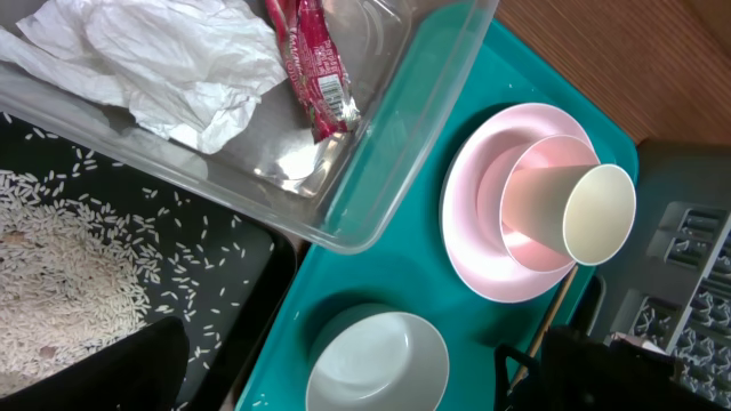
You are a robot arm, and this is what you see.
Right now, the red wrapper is 207 mm from the gripper tips.
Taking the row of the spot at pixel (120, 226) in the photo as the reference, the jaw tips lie below it.
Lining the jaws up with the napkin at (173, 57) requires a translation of 104 mm left and 57 mm up.
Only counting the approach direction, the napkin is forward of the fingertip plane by 142 mm.
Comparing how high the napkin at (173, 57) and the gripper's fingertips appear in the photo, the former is higher.
